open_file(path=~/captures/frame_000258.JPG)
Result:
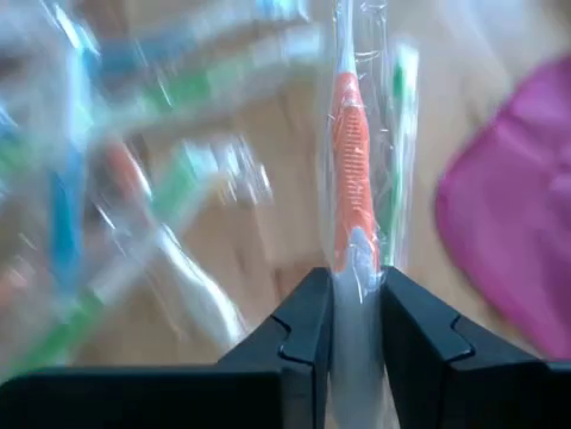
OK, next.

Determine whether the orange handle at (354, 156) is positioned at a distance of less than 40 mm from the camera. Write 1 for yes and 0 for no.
0
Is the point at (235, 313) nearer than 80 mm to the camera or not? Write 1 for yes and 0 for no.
0
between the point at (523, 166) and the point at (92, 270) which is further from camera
the point at (523, 166)
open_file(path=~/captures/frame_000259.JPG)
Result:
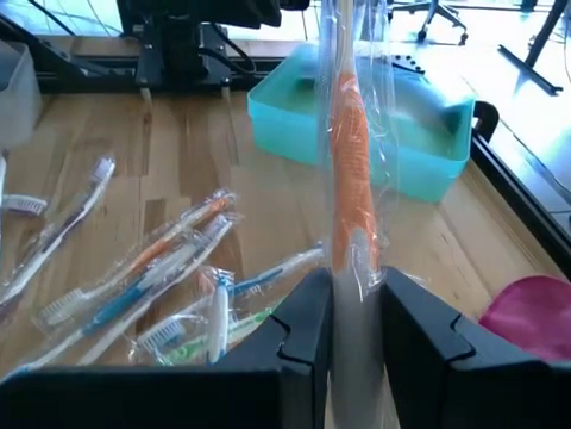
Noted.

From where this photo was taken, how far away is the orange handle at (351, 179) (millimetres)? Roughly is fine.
about 100 mm
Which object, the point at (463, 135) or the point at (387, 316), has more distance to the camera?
the point at (463, 135)
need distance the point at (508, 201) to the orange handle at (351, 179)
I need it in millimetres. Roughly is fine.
about 416 mm
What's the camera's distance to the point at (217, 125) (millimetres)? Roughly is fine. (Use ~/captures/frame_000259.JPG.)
about 502 mm
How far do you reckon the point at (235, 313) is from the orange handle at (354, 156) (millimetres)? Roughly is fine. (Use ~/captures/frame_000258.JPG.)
about 87 mm
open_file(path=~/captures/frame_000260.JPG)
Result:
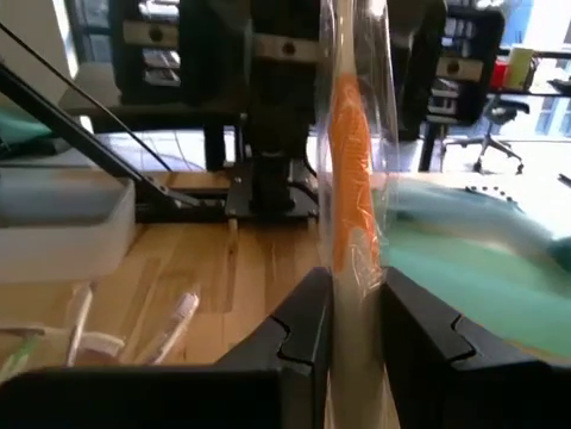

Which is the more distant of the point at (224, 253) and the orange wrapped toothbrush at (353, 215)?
the point at (224, 253)
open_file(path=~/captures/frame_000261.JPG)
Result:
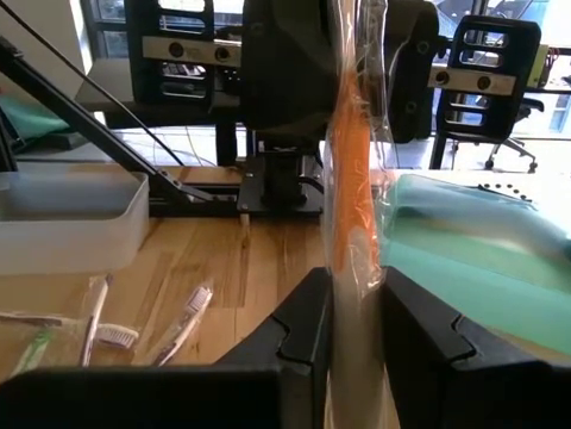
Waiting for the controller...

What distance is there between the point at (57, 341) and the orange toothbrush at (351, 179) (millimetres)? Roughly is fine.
about 327 mm
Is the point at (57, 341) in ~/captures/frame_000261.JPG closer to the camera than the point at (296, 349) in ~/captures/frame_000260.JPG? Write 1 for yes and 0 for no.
0
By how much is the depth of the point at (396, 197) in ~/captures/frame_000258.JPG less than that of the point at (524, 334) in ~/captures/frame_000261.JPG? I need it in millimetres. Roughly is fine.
148 mm
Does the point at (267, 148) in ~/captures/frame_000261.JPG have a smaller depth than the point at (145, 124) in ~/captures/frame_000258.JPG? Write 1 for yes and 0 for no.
0
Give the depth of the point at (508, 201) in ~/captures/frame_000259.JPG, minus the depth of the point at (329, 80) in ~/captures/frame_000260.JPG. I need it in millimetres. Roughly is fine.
320 mm
